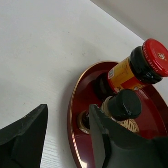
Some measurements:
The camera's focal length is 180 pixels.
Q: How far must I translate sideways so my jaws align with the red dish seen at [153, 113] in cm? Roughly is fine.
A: 20 right
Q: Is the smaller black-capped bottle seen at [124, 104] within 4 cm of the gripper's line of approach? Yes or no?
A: no
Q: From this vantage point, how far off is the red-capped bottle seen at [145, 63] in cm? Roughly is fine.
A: 26
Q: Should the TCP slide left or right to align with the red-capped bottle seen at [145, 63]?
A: right
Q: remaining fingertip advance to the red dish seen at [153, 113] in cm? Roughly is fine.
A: 14
